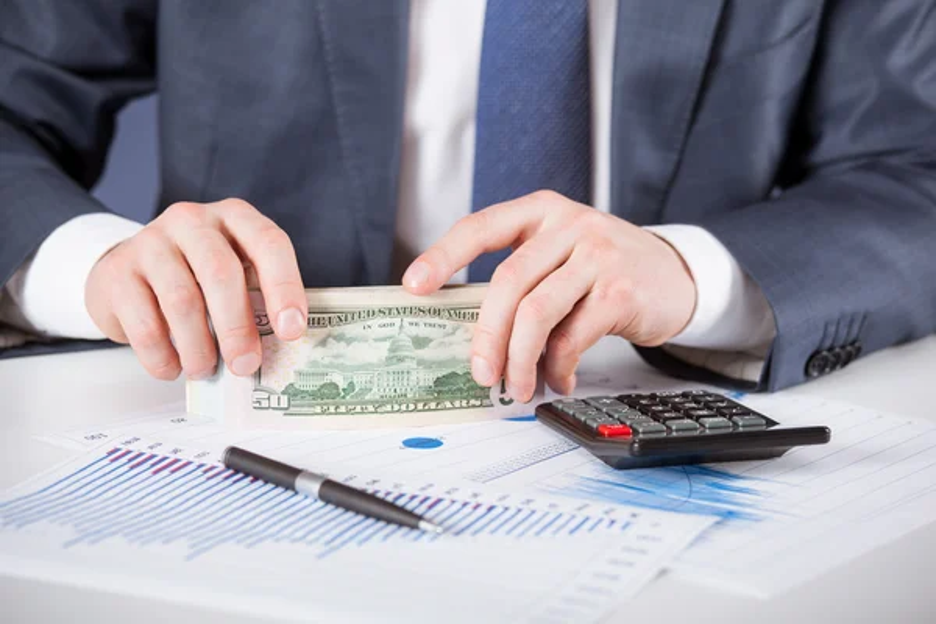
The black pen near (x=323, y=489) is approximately 0.009 m in width.
